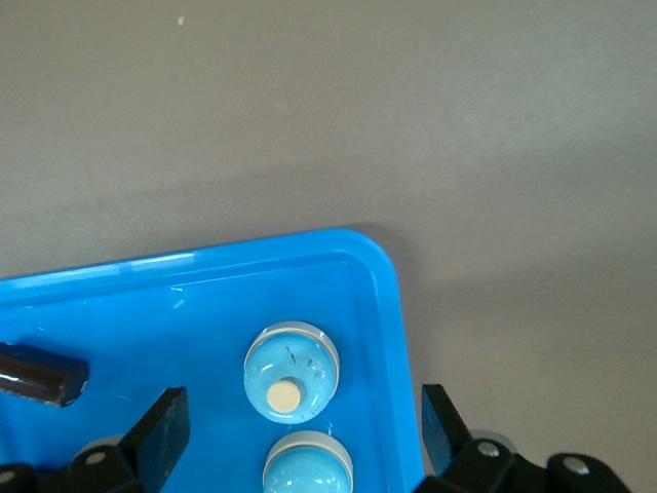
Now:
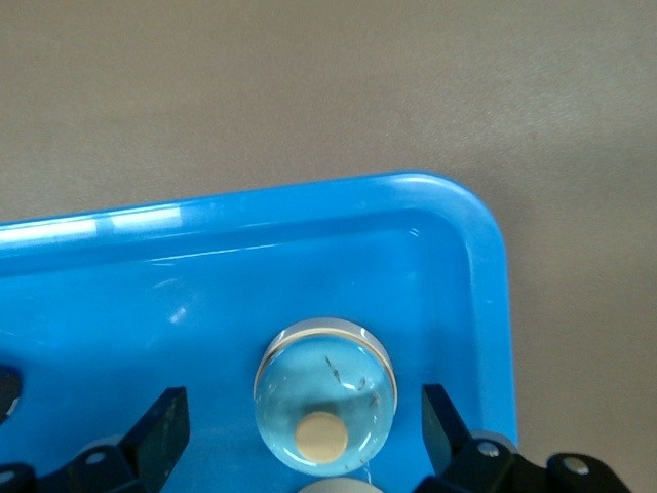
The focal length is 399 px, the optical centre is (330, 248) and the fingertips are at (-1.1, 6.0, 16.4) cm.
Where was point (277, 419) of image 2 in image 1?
[257, 388]
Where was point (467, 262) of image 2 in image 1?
[373, 286]
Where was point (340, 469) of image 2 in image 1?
[298, 418]
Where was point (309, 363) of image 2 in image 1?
[276, 351]
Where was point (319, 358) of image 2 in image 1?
[282, 347]
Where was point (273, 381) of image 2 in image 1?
[255, 363]
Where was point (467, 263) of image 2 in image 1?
[373, 286]
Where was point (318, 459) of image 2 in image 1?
[282, 410]
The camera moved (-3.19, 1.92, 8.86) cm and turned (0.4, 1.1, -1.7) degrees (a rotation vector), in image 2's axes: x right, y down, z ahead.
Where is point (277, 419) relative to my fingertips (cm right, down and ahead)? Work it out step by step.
Same point in image 1: (257, 388)
Lens distortion: small
With the camera's turn undone = (257, 388) rotated by (-0.4, -1.1, 1.7) degrees = (245, 389)
Shift in x = 245 - 277 = -32 px
Pixels from centre = 245 - 330 = -85 px
Depth = (focal length * move right - pixels from centre * move ahead) / shift = (399 * (-3.19) - (-85) * 8.86) / (-32) = (-1272.81 - (-753.1)) / (-32) = -519.71 / (-32) = 16.2 cm
Right of the camera = (x - centre x) * depth / focal length = (277 - 330) * 16.2 / 399 = -2.2 cm
Down from the camera = (y - centre y) * depth / focal length = (419 - 248) * 16.2 / 399 = 6.9 cm
From the fingertips = (right, down, depth) - fingertips = (-2.2, 6.9, 16.2) - (-1.1, 6.0, 16.4) = (-1.1, 0.9, -0.2) cm
Between the fingers? maybe
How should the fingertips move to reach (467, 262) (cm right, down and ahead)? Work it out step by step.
Same point in image 1: (373, 286)
Lens distortion: small
With the camera's turn undone = (373, 286) rotated by (-0.4, -1.1, 1.7) degrees = (364, 290)
Shift in x = 364 - 467 = -103 px
Pixels from centre = 364 - 330 = 34 px
Depth = (focal length * move right - pixels from centre * move ahead) / shift = (399 * (-3.19) - 34 * 8.86) / (-103) = (-1272.81 - 301.24) / (-103) = -1574.05 / (-103) = 15.3 cm
Right of the camera = (x - centre x) * depth / focal length = (467 - 330) * 15.3 / 399 = 5.3 cm
Down from the camera = (y - centre y) * depth / focal length = (262 - 248) * 15.3 / 399 = 0.5 cm
From the fingertips = (right, down, depth) - fingertips = (5.3, 0.5, 15.3) - (-1.1, 6.0, 16.4) = (6.4, -5.5, -1.1) cm
Between the fingers? no
